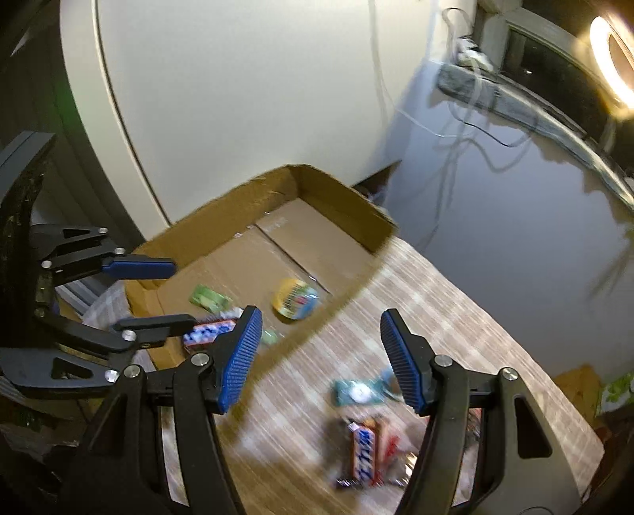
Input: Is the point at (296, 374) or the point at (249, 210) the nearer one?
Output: the point at (296, 374)
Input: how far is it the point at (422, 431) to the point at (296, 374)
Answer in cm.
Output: ~13.8cm
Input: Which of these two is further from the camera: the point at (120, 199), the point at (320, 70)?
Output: the point at (320, 70)
